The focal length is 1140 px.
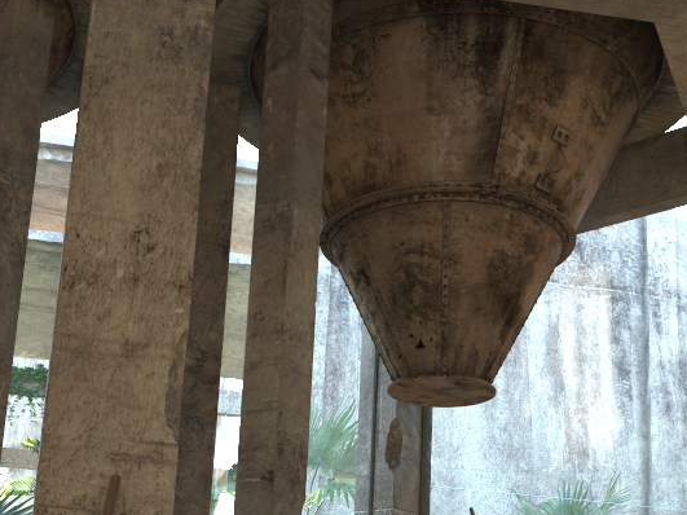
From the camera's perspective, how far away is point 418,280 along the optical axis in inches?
334

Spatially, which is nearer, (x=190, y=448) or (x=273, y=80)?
(x=273, y=80)

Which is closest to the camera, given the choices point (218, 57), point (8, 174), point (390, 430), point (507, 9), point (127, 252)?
point (127, 252)

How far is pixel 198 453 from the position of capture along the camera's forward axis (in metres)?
8.68

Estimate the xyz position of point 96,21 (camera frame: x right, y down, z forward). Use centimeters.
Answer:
(-125, -117, 586)

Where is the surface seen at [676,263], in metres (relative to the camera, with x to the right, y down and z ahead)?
(15.72, 0.44, 56.44)

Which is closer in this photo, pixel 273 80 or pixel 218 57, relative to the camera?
pixel 273 80

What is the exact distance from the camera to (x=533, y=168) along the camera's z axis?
8536 mm

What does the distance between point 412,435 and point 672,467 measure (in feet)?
145

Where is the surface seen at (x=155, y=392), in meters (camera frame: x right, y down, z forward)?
(-0.87, 0.62, 5.20)

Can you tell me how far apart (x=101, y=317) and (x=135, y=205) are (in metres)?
0.60

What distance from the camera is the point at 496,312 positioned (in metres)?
8.56

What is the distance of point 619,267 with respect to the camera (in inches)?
2229

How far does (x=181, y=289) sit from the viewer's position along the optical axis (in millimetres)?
5423

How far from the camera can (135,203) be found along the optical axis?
5.54 metres

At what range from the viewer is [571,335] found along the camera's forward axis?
53.5m

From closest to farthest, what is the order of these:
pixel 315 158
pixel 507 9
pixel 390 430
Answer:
1. pixel 315 158
2. pixel 507 9
3. pixel 390 430

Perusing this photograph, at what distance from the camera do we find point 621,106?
9055 mm

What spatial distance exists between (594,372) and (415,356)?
155 ft

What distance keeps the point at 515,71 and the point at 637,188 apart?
2616mm

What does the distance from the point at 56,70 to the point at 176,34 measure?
380 centimetres

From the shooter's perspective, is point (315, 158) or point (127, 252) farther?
point (315, 158)

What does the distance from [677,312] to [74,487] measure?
5311 centimetres
